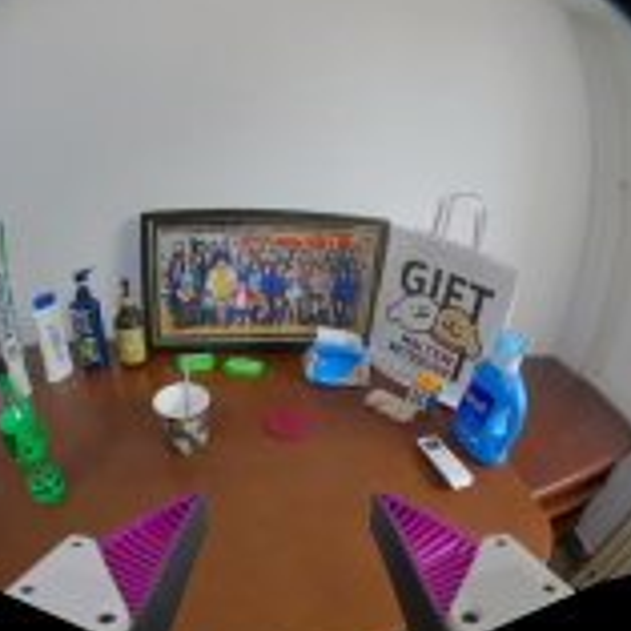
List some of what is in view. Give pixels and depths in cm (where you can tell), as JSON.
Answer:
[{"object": "brown wooden table", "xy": [283, 500], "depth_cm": 47.6}, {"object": "remote", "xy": [444, 460], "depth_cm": 56.2}, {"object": "blue container", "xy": [339, 363], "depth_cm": 77.7}, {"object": "small white cup", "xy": [182, 415]}, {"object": "blue jug", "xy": [492, 407], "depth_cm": 56.2}, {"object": "green bottle", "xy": [26, 448], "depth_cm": 32.6}]

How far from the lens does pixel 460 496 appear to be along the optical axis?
0.505 metres

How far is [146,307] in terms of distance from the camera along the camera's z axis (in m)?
0.786

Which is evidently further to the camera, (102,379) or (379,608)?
(102,379)

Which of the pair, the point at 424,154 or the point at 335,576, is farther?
the point at 424,154

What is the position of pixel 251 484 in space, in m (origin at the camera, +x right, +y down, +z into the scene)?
(-0.099, 0.261, 0.498)

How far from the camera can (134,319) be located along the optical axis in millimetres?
723

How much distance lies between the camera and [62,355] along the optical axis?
26.08 inches

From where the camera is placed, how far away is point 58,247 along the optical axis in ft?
2.427

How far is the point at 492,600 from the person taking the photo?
5.8cm

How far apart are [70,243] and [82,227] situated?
0.057 metres

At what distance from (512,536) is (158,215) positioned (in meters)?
0.962

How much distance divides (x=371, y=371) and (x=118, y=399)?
595 mm

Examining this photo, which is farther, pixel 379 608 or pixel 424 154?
pixel 424 154

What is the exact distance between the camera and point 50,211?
27.48 inches

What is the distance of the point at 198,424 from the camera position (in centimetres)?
53.0

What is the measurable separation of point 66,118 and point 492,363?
1126 mm

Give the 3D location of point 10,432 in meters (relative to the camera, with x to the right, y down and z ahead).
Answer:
(-0.401, 0.137, 0.308)
